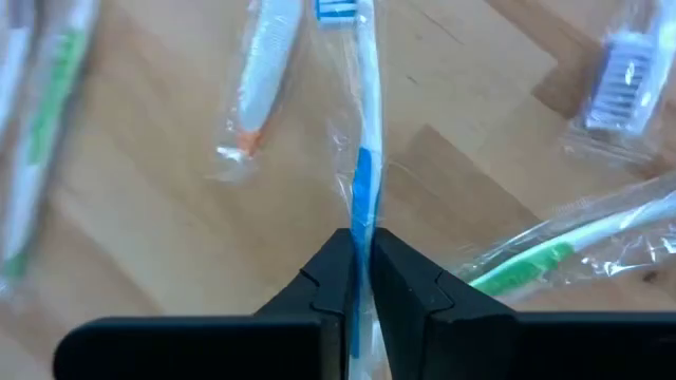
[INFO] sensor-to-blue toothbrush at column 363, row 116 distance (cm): 13
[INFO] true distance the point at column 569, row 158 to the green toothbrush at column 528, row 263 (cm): 4
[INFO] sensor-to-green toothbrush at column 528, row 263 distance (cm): 12
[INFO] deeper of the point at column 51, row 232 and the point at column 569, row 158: point at column 51, row 232
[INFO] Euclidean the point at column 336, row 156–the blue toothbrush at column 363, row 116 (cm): 2
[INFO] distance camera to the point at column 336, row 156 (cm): 13
